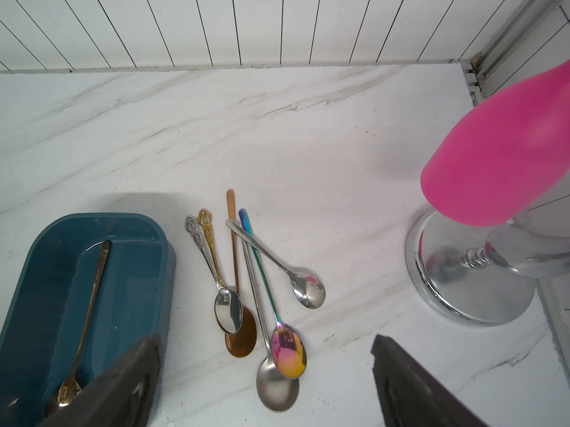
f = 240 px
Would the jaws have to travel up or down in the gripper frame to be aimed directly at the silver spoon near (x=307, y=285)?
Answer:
Down
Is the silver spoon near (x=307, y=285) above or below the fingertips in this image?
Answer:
Above
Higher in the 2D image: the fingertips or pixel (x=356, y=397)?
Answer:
The fingertips
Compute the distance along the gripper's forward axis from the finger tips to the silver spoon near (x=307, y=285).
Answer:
Roughly 18.3 centimetres
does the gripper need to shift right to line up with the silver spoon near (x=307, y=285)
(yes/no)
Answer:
Yes
